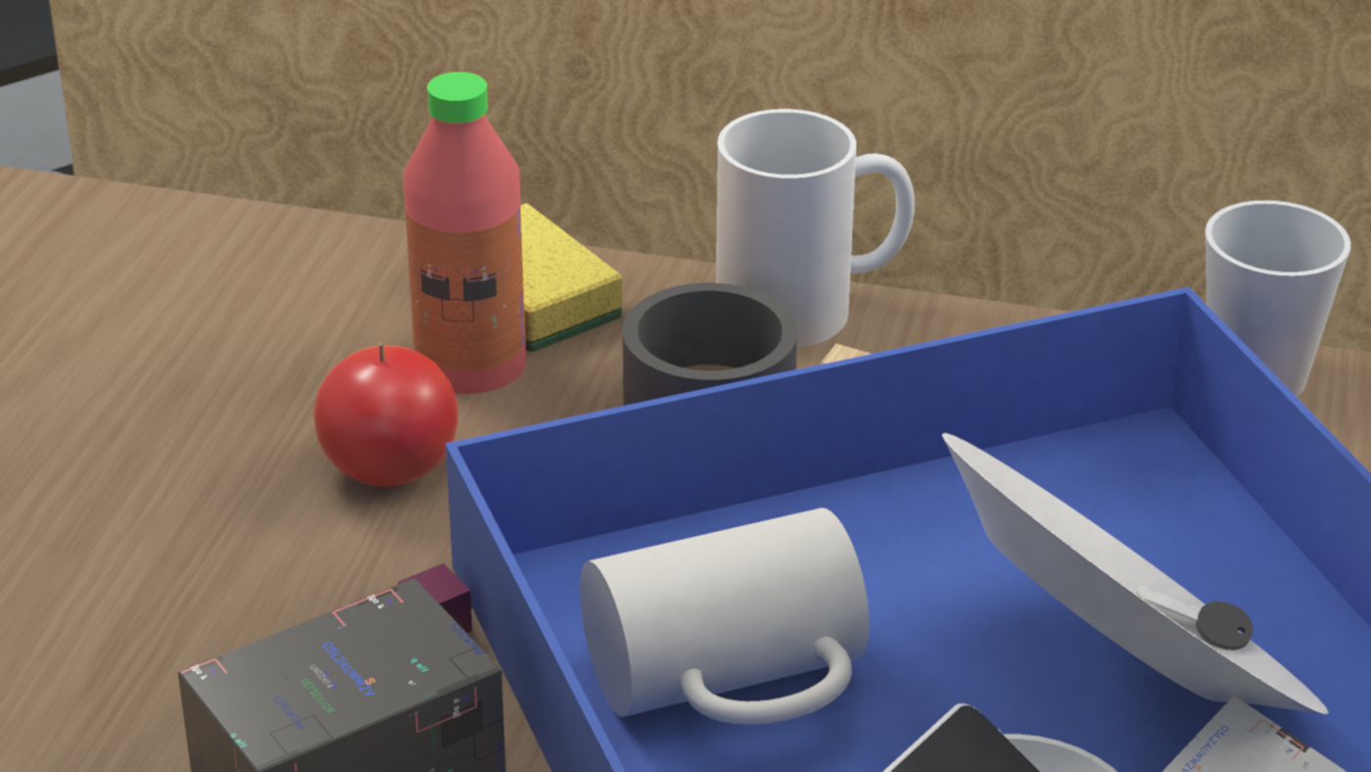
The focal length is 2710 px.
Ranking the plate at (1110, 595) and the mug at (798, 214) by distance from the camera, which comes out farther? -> The mug sits farther back.
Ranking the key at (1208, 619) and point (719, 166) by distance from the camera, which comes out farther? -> Point (719, 166) sits farther back.
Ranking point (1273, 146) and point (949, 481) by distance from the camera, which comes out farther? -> Point (1273, 146) sits farther back.
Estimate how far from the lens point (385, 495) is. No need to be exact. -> 5 feet, roughly.
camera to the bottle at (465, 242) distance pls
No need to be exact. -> It's 5 feet away.
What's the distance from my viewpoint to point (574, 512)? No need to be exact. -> Close to 4 feet.
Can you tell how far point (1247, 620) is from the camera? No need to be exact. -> 4 feet.
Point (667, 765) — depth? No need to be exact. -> Roughly 4 feet.
